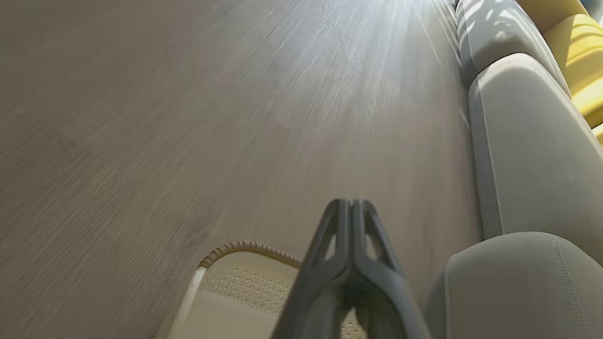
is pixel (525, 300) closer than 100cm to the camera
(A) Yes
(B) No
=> (A) Yes
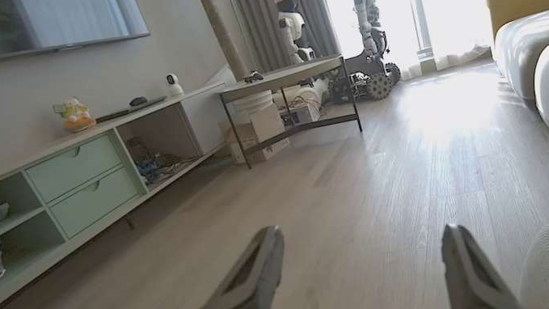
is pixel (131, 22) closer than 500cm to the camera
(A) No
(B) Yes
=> (B) Yes
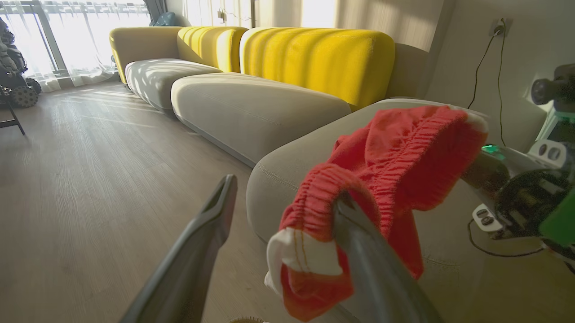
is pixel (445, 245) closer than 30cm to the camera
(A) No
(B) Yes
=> (A) No
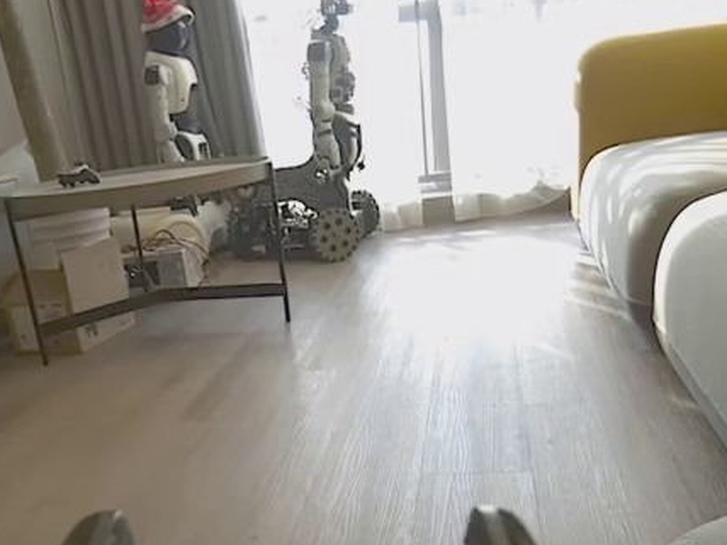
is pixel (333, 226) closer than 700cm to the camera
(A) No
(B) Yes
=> (B) Yes
